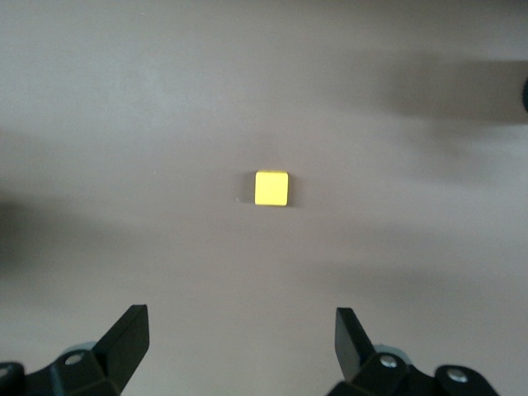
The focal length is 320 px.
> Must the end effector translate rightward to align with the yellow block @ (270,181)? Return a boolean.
true
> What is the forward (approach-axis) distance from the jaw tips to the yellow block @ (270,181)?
about 34.3 cm
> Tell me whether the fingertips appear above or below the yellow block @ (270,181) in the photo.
below
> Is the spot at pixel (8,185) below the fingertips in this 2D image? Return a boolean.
false
